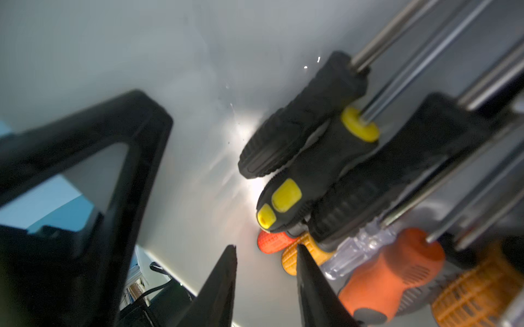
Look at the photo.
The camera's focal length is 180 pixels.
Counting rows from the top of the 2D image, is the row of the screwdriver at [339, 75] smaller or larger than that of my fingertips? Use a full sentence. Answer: The row number is smaller for the screwdriver at [339, 75].
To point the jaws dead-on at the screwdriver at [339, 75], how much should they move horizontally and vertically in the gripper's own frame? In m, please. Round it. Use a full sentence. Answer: It's 0.02 meters right and 0.08 meters up in the gripper's frame.
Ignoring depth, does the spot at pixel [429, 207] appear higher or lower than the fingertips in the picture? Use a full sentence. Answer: In the picture, the spot at pixel [429, 207] appears higher than the fingertips.
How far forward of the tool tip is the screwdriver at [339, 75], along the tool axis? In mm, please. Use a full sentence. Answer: The approach depth from the fingertips to the screwdriver at [339, 75] is about 9 millimeters.
